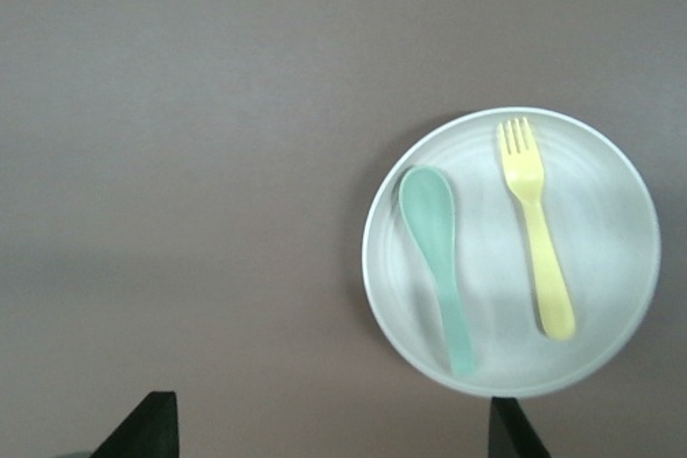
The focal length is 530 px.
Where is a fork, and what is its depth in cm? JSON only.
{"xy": [519, 152], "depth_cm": 36.3}
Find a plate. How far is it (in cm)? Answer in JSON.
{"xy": [598, 207], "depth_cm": 37.1}
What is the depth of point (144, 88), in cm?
36.5
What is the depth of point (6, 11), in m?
0.359
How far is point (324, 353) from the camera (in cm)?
39.4
